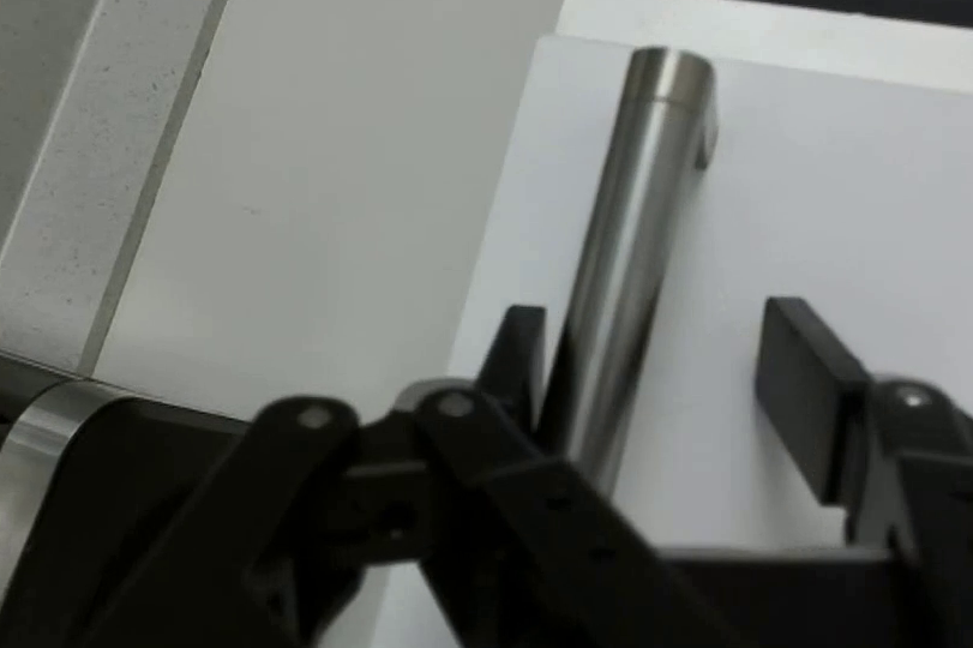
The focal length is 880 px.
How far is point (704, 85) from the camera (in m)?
0.180
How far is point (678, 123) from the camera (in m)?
0.177
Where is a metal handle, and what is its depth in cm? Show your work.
Position in the image: (629, 240)
Edge pixels: (579, 255), (664, 277)
Apparent size = √((664 − 579)² + (277 − 255)²) = 88 px
Actual size ≈ 1.7 cm
Depth = focal length × actual size / apparent size = 880 × 1.7 / 88 = 17.0 cm
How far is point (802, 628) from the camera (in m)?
0.085
